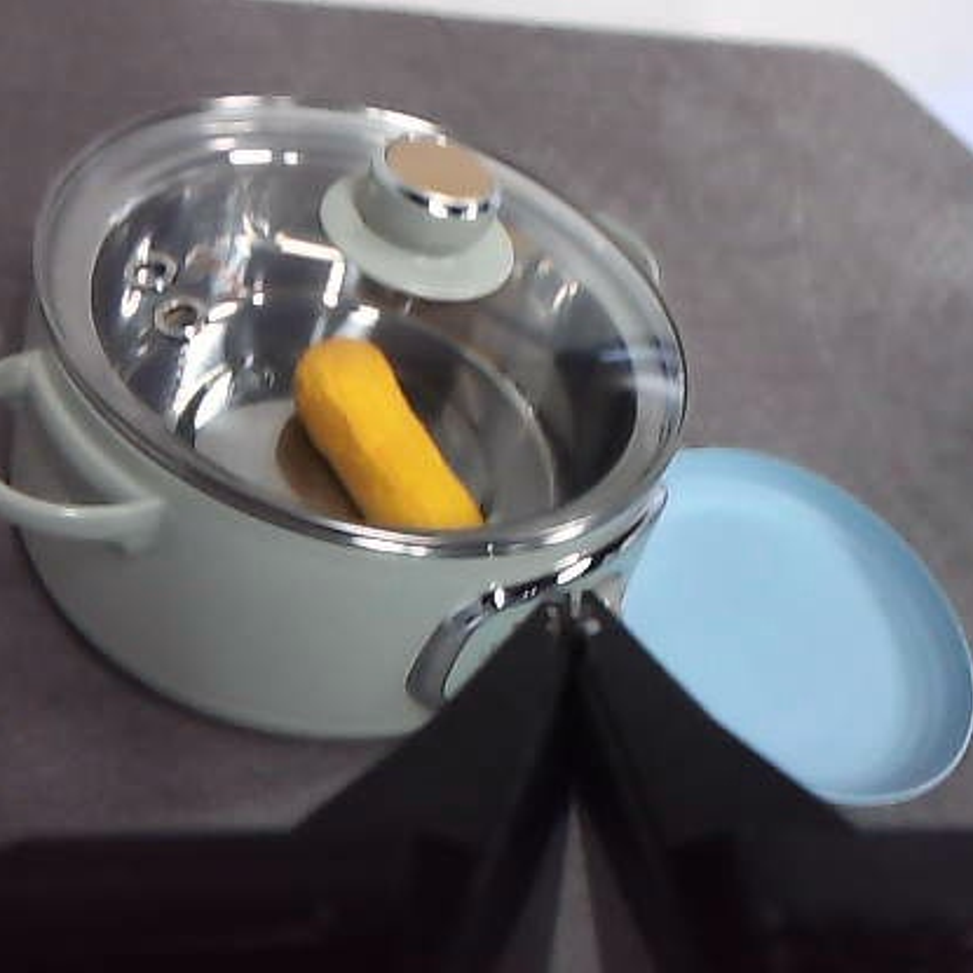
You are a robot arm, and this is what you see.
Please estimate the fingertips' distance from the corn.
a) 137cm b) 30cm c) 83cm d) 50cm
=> b) 30cm
